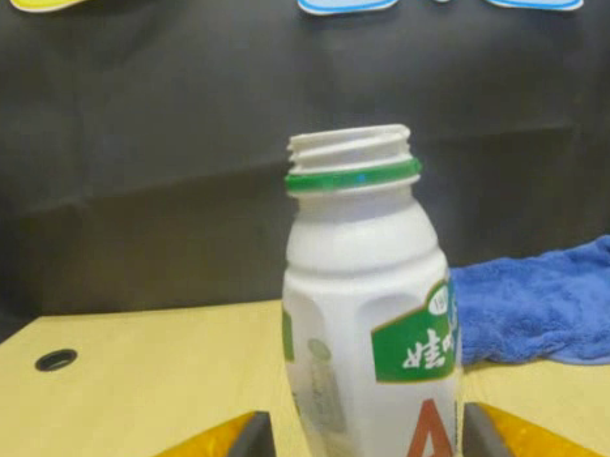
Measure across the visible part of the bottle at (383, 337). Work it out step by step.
Actual size ≈ 5.3 cm
Endpoints: (283, 349), (457, 329)
Apparent size = √((457 - 283)² + (349 - 329)²) = 175 px
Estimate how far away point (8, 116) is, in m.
0.430
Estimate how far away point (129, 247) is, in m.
0.494
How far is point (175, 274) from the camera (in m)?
0.510
